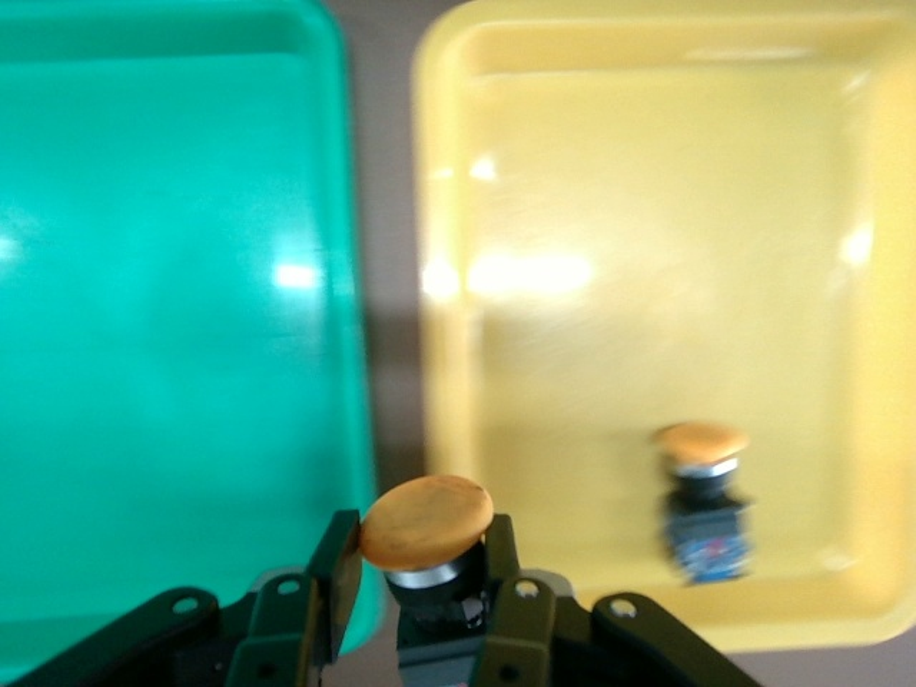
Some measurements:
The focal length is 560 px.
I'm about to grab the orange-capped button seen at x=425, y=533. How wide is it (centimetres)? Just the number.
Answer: 3.8
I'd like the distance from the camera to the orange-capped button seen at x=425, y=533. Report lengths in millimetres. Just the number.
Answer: 150
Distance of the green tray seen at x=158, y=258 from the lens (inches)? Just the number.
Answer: 11.4
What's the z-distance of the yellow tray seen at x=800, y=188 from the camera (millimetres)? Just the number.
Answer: 296
